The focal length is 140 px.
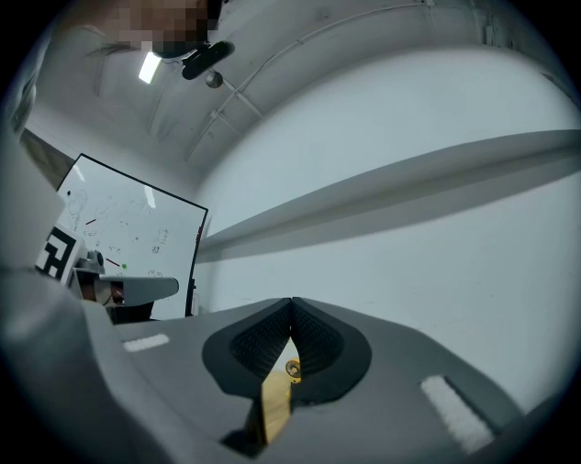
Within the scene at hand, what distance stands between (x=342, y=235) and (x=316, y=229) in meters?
0.127

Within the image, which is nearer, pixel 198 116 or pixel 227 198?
pixel 227 198

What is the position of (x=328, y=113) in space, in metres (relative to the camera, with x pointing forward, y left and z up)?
(0.624, -0.212, 0.676)

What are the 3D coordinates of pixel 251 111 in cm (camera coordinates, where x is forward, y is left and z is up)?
(134.9, 48.1, 148.8)

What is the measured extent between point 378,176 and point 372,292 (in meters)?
0.389

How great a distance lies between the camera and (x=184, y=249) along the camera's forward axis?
834 mm

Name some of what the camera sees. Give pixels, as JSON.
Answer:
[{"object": "whiteboard", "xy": [126, 226]}]

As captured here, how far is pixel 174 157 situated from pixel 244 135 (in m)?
1.575

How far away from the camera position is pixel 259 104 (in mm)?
1282

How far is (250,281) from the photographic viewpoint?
76.3 centimetres

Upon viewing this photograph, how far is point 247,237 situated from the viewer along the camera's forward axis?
0.916 meters

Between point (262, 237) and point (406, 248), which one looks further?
point (262, 237)

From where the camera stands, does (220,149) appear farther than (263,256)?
Yes

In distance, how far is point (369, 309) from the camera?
38.5cm

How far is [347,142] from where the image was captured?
1.540ft

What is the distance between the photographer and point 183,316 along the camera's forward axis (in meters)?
0.703

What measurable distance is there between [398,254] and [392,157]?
314 mm

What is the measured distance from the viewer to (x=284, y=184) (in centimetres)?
60.6
